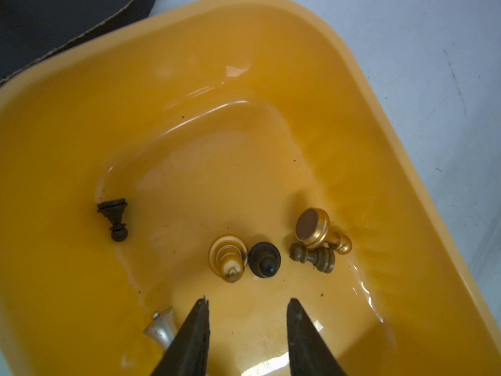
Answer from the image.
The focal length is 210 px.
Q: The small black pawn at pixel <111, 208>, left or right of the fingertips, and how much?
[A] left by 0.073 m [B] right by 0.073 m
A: A
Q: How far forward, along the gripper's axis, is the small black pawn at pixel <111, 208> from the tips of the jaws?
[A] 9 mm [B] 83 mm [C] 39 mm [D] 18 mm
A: C
